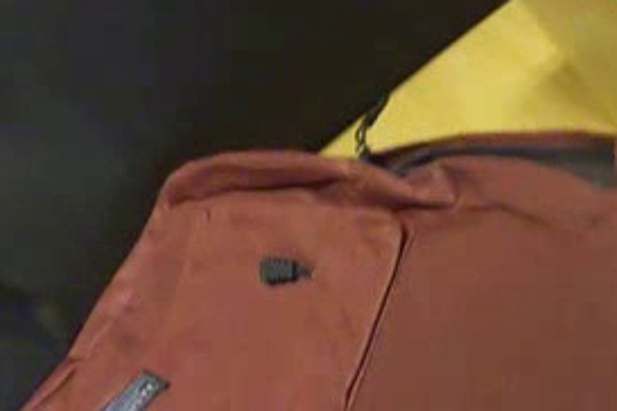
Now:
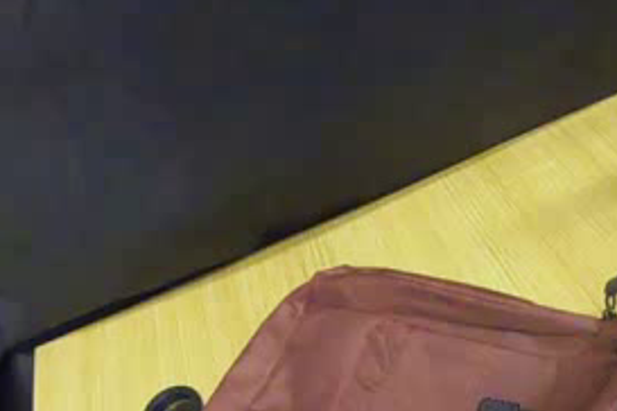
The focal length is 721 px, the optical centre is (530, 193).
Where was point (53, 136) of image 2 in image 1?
[5, 139]
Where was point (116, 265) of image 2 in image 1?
[103, 248]
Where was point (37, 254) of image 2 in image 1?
[35, 249]
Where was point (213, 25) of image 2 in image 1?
[81, 14]
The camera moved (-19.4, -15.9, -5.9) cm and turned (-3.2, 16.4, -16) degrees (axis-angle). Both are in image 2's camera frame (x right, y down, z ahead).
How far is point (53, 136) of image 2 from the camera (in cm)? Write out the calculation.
Same point in image 1: (5, 139)
Lens distortion: too large to triangulate
Depth by eye ~ 38.1 cm
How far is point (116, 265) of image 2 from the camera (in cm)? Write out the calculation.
Same point in image 1: (103, 248)
Lens distortion: too large to triangulate
Depth by eye ~ 48.1 cm
